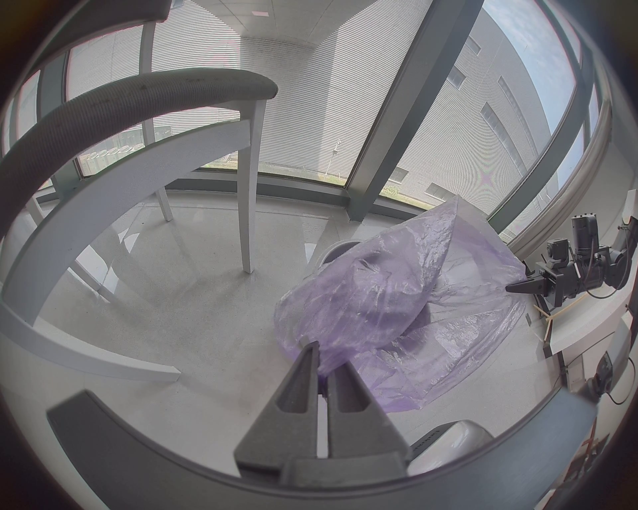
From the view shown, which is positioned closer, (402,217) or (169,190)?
(169,190)

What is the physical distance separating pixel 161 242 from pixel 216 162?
40.1 centimetres

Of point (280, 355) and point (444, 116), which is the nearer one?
point (280, 355)

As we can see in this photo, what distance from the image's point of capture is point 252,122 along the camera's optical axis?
0.597 ft

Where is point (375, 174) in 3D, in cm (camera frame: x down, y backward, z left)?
(-29.9, -58.2, -21.1)

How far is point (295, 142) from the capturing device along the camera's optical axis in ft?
1.941

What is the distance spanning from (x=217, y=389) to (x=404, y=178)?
1.078 metres

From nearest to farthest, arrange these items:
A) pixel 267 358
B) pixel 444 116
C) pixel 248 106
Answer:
pixel 248 106 < pixel 267 358 < pixel 444 116

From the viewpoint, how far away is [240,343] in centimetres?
35.6

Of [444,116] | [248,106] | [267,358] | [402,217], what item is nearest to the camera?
[248,106]

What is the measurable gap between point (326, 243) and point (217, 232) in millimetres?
383

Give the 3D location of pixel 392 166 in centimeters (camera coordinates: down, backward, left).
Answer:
(-32.7, -55.8, -27.3)

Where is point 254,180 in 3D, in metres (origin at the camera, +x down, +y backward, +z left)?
(-0.128, -0.268, 0.108)

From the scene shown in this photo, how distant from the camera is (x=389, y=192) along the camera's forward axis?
2.790 ft

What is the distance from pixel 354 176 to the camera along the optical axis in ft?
2.323

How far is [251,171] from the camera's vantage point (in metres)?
0.247

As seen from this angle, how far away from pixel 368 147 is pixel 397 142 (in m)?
0.146

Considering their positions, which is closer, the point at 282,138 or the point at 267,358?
the point at 267,358

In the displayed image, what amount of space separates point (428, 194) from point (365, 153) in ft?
1.771

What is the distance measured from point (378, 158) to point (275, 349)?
2.232 feet

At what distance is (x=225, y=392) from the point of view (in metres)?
0.280

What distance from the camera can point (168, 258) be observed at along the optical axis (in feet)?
1.344

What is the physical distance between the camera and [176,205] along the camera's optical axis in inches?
20.77
